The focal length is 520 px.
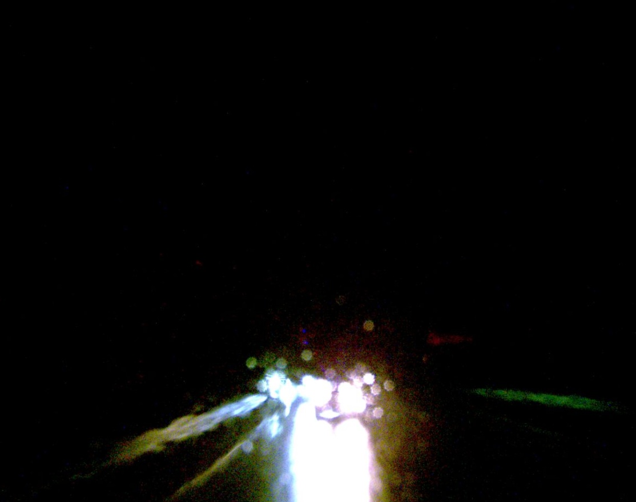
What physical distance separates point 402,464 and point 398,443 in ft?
8.99

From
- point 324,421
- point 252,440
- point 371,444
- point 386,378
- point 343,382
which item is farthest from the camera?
point 386,378

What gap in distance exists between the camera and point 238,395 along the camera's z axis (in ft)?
134

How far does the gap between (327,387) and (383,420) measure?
2.56 meters

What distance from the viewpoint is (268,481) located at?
780 centimetres

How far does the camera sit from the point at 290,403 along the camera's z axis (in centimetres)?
2926

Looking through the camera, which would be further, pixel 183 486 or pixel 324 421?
pixel 324 421

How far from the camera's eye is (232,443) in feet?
39.7

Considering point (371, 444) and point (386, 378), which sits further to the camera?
point (386, 378)

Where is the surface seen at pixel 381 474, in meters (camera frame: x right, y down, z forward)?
(1.03, 3.61, 7.99)

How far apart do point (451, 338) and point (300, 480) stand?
6749 cm

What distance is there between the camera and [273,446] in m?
11.9

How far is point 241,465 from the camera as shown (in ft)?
30.6

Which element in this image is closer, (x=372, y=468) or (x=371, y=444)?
(x=372, y=468)

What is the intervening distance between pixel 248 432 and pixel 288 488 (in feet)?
25.2

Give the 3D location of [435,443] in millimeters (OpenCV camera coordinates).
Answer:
(2684, 4290, 11172)

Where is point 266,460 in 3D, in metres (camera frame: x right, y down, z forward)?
(-1.03, 4.05, 9.69)

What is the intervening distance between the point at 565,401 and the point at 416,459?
7.06 metres

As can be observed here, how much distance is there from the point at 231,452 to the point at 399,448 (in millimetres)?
3717

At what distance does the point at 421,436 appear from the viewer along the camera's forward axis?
12787mm

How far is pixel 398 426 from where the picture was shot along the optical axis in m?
15.3

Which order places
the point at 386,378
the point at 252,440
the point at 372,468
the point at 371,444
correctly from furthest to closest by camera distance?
the point at 386,378 → the point at 252,440 → the point at 371,444 → the point at 372,468

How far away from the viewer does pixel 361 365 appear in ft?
65.2
